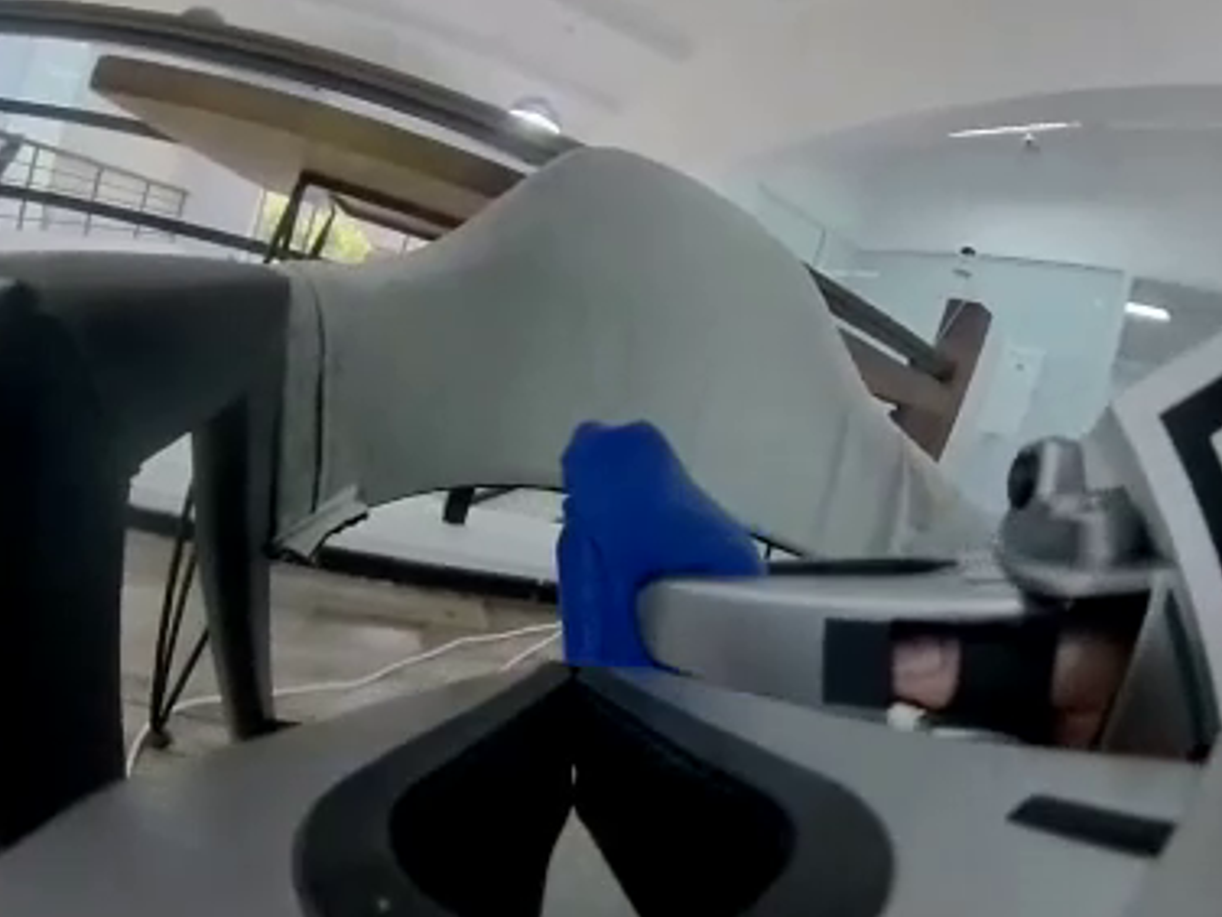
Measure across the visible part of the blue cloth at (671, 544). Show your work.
Real span: about 6.3 cm
Opposite edges: (560, 544), (755, 544)
Apparent span = 755 - 560 = 195 px
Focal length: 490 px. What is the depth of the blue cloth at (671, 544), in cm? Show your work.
Distance from the camera = focal length * real span / apparent span = 490 * 6.3 / 195 = 15.8 cm
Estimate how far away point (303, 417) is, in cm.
16.3
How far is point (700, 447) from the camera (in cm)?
38.8
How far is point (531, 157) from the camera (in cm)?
94.7
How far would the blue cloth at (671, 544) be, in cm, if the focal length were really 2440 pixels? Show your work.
Distance from the camera = focal length * real span / apparent span = 2440 * 6.3 / 195 = 78.8 cm
